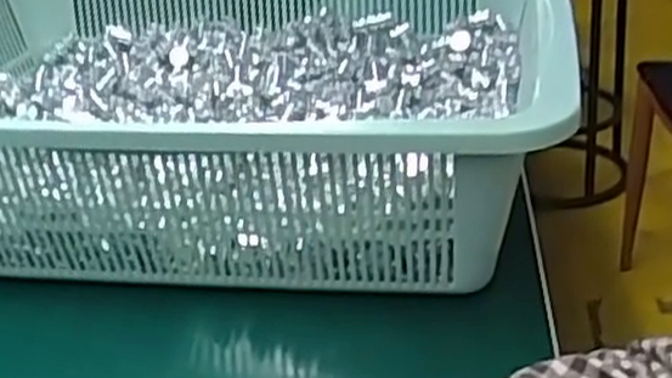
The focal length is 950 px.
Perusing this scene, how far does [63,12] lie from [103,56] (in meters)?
0.065

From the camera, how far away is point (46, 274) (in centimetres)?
55.4

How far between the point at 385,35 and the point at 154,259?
0.292m

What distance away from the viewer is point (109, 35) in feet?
2.500

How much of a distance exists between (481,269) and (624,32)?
1.965m

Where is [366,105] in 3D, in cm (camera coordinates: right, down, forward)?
(2.2, -6.1, 70.2)

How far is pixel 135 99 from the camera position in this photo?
2.331ft

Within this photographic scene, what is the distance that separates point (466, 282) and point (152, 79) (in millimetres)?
323

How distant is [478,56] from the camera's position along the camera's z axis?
2.304ft

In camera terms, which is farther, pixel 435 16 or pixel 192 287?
pixel 435 16

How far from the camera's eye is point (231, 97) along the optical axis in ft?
2.234

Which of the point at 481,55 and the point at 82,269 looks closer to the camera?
the point at 82,269

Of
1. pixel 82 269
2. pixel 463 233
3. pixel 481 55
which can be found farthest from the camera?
pixel 481 55

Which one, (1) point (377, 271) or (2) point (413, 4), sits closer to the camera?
(1) point (377, 271)

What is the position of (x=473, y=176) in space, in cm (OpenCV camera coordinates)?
(6.7, -0.6, 46.5)

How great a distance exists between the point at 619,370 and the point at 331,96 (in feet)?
1.239

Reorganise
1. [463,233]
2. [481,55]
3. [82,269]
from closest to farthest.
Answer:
[463,233] < [82,269] < [481,55]

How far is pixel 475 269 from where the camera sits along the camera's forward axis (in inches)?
19.94

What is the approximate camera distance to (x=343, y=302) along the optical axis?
0.534 m

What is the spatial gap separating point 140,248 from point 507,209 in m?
0.202

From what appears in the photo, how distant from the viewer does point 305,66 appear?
730mm

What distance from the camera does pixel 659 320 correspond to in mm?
2089

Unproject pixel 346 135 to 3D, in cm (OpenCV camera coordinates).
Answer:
(0.5, -2.5, 43.9)
